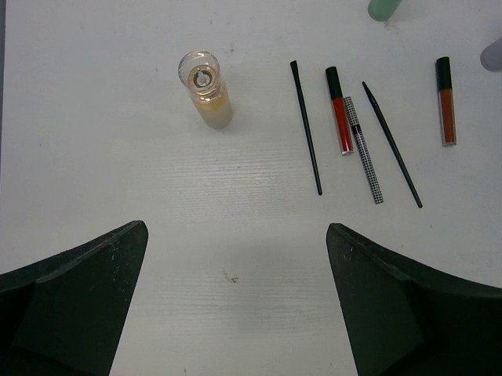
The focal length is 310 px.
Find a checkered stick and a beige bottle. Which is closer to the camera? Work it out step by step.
Checkered stick: pixel (364, 149), depth ≈ 35.0 cm
Beige bottle: pixel (205, 88), depth ≈ 26.0 cm
Depths: 26.0 < 35.0
Closer: beige bottle
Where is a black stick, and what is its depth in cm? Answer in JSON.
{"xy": [306, 129], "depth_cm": 35.7}
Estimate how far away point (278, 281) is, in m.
0.347
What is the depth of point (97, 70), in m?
0.373
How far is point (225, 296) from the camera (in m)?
0.348
